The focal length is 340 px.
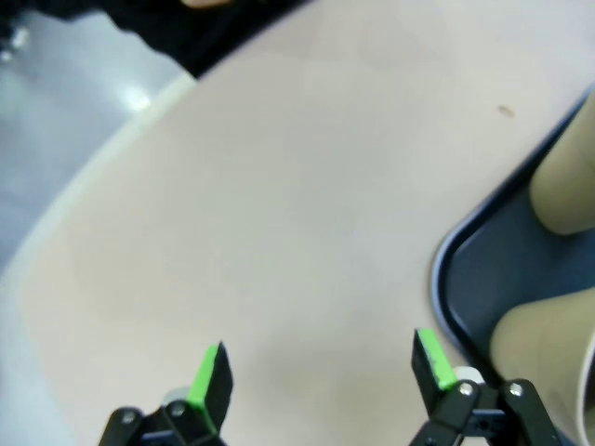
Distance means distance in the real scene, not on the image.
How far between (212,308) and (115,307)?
11.9 cm

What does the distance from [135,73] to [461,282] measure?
1.688m

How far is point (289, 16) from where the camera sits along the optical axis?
1.094ft

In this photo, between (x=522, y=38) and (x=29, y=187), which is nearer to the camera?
(x=522, y=38)

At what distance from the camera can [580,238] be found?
0.719 feet

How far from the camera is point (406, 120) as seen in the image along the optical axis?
27.8cm

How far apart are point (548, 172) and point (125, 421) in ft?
0.951

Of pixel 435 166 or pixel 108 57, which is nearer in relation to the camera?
pixel 435 166

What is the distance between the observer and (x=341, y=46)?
309mm

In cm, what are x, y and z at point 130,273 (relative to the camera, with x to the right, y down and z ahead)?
(-17.1, 4.6, 31.8)

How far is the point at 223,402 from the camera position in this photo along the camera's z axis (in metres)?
0.116

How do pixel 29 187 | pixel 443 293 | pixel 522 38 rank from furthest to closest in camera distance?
pixel 29 187 > pixel 522 38 > pixel 443 293

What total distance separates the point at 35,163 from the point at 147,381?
5.645 feet

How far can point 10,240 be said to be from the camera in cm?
138.8

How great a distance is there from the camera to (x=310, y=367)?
0.852 ft

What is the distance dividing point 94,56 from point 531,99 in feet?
6.433

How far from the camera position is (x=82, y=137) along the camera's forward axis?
4.621ft

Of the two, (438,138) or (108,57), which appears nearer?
(438,138)

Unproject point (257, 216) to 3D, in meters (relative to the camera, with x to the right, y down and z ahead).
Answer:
(-0.034, -0.011, 0.295)

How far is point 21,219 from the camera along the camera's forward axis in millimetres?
1381

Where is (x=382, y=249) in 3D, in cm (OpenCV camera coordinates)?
(6.8, 1.7, 26.4)

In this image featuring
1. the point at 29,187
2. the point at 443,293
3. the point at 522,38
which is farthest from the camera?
the point at 29,187

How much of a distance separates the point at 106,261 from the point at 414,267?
0.309m
